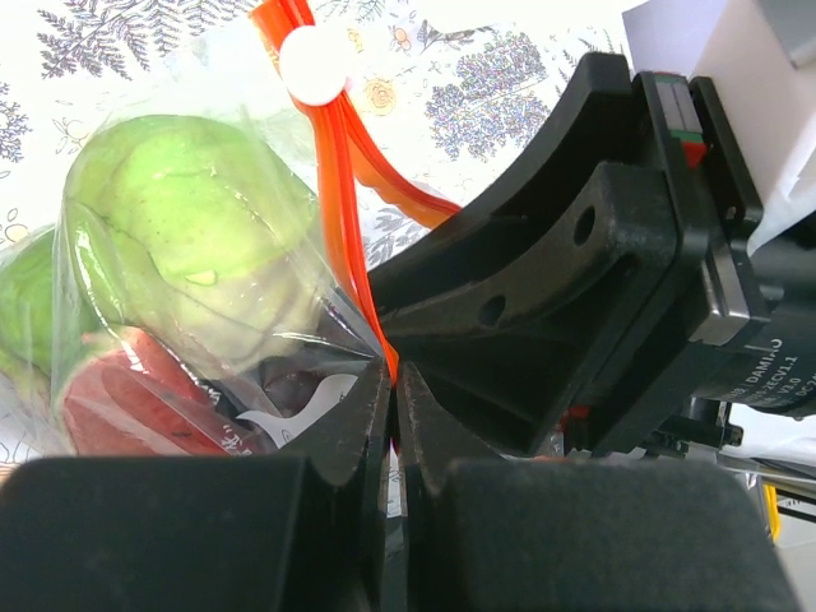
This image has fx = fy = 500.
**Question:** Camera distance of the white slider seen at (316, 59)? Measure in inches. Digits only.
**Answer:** 4.1

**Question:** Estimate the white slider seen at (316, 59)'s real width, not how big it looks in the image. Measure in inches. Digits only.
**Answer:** 0.6

